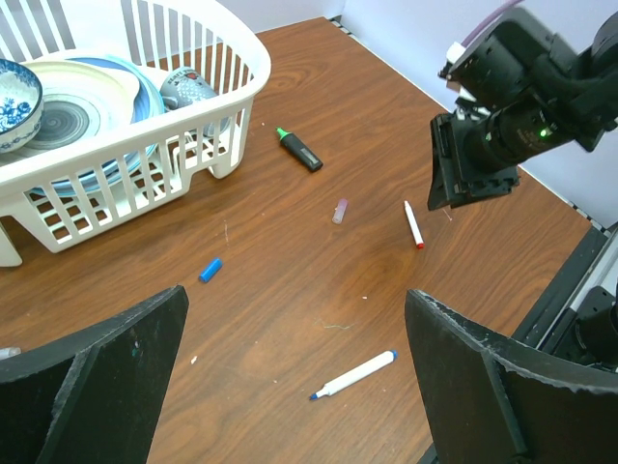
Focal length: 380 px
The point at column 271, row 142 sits 59.4 centimetres from the camera.
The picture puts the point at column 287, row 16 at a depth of 79.3 centimetres.
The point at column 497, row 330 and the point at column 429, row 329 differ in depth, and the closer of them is the point at column 429, row 329.
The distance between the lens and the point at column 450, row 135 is 41.3 centimetres.
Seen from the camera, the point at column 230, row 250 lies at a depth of 47.3 centimetres.
